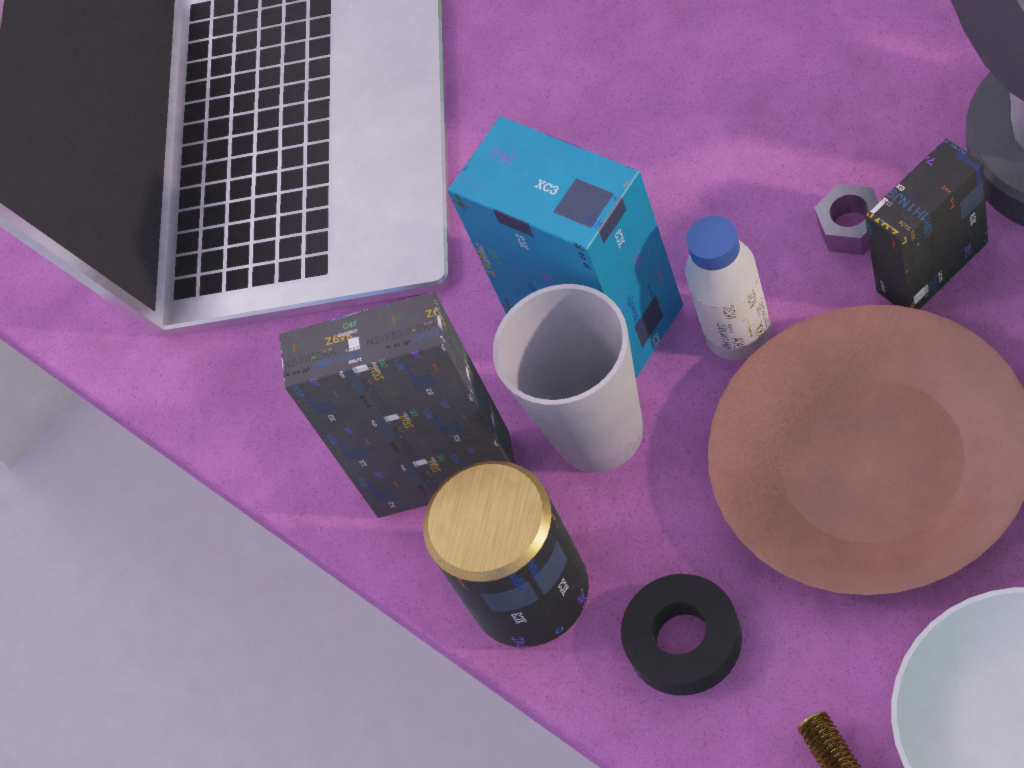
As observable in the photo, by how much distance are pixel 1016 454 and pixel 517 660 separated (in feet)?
1.036

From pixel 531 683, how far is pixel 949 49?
1.670ft

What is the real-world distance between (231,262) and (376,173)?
0.385 ft

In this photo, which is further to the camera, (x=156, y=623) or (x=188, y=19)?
(x=156, y=623)

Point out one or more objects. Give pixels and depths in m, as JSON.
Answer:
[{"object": "bottle", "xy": [726, 289], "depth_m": 1.149}, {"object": "box", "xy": [394, 400], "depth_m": 1.107}]

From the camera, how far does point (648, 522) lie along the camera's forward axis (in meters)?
1.179

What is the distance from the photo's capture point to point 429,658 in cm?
216.6

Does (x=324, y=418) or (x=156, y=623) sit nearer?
(x=324, y=418)

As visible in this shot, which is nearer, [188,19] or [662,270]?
[662,270]

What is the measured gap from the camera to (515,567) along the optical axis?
41.97 inches

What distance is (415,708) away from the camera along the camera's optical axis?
7.025 ft

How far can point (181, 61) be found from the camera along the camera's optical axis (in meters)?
1.439

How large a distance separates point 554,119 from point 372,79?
0.140 metres

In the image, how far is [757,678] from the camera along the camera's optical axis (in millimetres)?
1115

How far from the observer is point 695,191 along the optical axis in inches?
50.66

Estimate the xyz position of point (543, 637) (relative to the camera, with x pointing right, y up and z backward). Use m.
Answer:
(0.019, -0.149, -1.145)

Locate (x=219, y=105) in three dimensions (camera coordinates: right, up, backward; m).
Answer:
(-0.212, 0.202, -1.407)

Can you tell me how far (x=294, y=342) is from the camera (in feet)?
3.577
